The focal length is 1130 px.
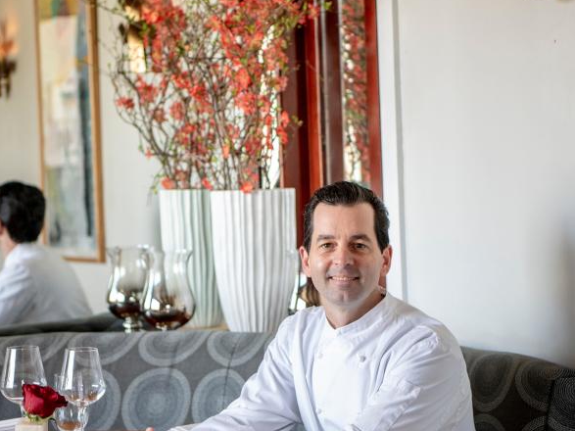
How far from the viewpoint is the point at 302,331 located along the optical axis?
2.67m

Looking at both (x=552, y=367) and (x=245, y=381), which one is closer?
(x=552, y=367)

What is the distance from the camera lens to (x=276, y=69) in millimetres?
3880

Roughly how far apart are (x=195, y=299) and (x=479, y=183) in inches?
49.9

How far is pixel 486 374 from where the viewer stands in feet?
8.89

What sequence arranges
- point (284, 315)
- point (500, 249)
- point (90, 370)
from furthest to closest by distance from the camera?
1. point (284, 315)
2. point (500, 249)
3. point (90, 370)

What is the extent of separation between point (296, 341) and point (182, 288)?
1040 mm

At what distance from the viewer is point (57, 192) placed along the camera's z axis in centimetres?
706

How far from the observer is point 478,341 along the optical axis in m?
2.99

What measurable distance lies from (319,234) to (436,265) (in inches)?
29.3

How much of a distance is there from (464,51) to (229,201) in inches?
37.2

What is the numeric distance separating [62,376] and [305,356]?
591 mm

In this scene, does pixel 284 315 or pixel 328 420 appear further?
pixel 284 315

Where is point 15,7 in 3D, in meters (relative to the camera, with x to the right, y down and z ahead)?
(-1.86, -1.42, 7.74)

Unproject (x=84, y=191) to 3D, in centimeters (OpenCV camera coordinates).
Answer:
(-119, -14, 665)

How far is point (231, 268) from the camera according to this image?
11.6 ft

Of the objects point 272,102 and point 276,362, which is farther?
point 272,102

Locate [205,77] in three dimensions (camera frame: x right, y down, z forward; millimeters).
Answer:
(-272, -456, 3740)

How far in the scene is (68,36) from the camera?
6.81m

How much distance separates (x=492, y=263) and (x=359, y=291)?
57cm

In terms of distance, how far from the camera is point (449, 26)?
10.0ft

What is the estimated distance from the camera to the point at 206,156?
381 cm

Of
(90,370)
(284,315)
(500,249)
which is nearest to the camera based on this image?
(90,370)
